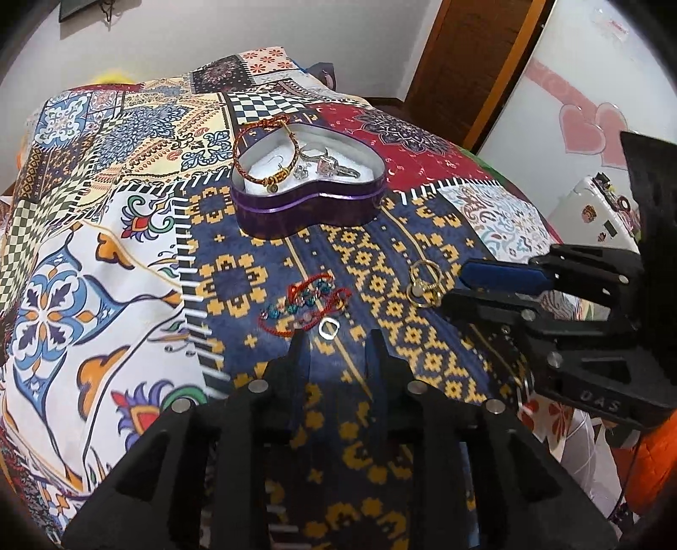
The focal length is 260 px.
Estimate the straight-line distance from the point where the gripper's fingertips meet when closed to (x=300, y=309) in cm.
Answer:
2.6

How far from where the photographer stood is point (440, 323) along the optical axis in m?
0.136

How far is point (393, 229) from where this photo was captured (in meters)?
0.169

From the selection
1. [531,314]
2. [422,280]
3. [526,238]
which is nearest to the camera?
[531,314]

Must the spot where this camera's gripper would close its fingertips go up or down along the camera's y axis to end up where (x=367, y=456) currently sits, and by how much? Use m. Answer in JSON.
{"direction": "down", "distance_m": 0.043}

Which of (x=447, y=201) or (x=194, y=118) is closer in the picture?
(x=447, y=201)

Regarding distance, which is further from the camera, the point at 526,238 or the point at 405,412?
the point at 526,238

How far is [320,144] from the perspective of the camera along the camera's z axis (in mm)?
184

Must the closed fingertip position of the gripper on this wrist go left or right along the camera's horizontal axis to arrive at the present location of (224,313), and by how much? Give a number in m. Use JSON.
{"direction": "left", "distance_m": 0.059}

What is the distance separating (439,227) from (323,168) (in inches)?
3.57

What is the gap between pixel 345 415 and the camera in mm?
103

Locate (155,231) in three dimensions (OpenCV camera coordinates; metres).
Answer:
(-0.127, -0.029, 0.147)

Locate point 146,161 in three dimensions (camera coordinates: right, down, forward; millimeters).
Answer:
(-173, -100, 170)

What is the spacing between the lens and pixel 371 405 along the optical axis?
0.351 ft

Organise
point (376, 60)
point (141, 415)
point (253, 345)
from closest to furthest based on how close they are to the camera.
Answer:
point (141, 415)
point (253, 345)
point (376, 60)

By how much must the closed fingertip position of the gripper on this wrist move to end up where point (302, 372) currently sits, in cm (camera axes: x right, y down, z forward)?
(-1.4, 0.5, -3.4)

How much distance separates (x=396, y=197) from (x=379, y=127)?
0.396 ft

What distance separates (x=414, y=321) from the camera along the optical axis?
5.33 inches

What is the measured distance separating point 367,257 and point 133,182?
192 mm

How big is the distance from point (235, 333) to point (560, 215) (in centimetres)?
102.5

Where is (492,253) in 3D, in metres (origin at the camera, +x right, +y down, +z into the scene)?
(0.111, -0.014, 0.165)

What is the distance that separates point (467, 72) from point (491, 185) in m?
1.753

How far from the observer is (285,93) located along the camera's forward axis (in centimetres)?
45.0

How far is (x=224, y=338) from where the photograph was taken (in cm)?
11.6

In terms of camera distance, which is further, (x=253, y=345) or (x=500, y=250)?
(x=500, y=250)

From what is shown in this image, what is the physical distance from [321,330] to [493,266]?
0.105 m

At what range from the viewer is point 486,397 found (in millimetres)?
106
